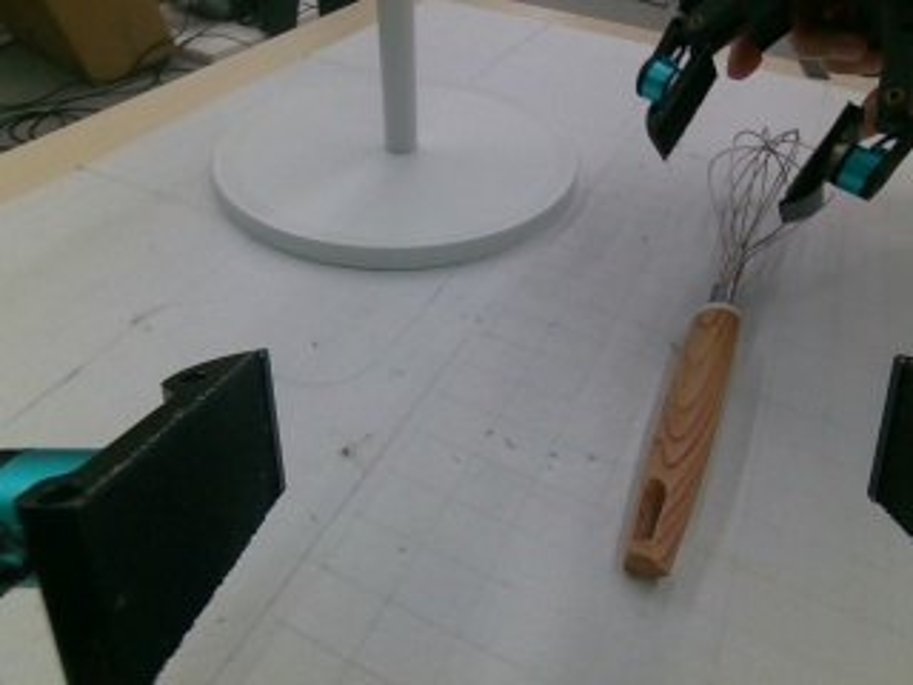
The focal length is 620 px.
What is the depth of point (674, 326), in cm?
28.6
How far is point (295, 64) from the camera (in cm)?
47.6
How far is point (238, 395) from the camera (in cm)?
8.6
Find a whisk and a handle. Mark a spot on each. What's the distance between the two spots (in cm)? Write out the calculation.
Whisk: at (754, 166), depth ≈ 40.7 cm
Handle: at (683, 438), depth ≈ 21.5 cm
Gap across the image ≈ 18.0 cm
Depth gap = 40.7 - 21.5 = 19.2 cm
Distance = sqrt(gap across the image^2 + depth gap^2) = sqrt(18.0^2 + 19.2^2) = 26.3 cm
